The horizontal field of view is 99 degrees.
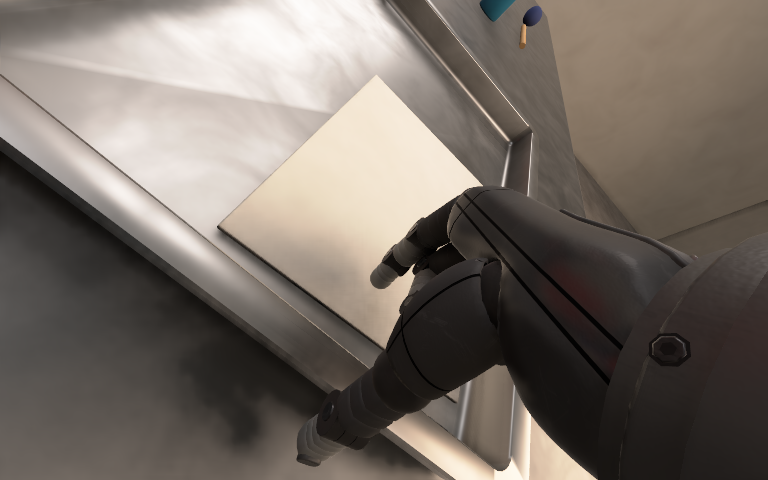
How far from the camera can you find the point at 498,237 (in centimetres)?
8.2

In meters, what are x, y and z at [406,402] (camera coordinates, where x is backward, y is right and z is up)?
(-0.088, 0.006, -0.043)

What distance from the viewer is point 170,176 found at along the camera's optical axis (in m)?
0.146

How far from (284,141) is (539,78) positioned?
2.981 ft

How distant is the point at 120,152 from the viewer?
5.41 inches

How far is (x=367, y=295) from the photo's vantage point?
0.183 metres

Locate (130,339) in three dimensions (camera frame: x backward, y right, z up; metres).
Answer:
(-0.119, -0.091, -0.036)

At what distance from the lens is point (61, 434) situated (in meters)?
0.099

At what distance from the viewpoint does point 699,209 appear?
436.4 cm

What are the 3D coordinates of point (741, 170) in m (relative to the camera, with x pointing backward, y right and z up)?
(-3.933, 4.236, 0.823)

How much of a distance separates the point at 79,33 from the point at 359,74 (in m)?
0.187

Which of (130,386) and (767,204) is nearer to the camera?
(130,386)

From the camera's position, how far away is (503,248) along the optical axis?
7.7cm

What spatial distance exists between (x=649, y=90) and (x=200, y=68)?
4.931m

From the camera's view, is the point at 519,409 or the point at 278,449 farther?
the point at 519,409

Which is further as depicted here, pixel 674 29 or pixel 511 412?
pixel 674 29

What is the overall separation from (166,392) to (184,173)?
0.092 meters

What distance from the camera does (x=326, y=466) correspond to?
0.141 metres

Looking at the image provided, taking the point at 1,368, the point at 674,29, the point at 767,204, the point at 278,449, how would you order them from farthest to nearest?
the point at 767,204 > the point at 674,29 > the point at 278,449 > the point at 1,368

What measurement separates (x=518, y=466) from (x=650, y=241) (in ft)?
0.470

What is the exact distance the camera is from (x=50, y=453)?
0.096 metres

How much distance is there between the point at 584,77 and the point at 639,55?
20.15 inches

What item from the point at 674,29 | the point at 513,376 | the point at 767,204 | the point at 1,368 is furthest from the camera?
the point at 767,204
